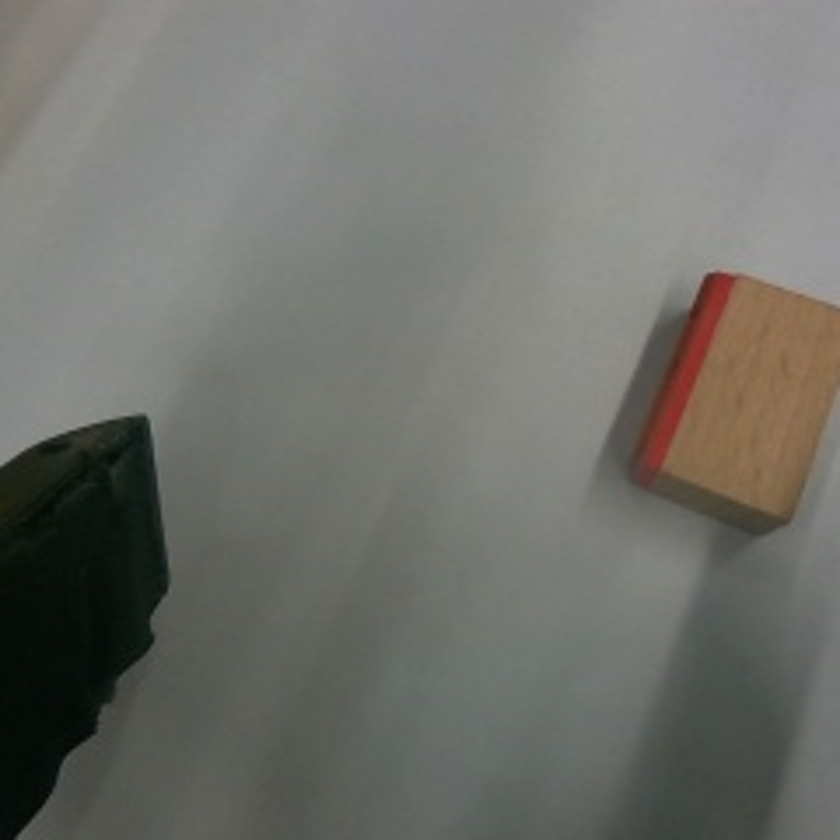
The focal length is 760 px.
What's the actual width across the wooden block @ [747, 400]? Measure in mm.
25
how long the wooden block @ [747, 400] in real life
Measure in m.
0.037
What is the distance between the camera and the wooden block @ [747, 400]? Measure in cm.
11.5
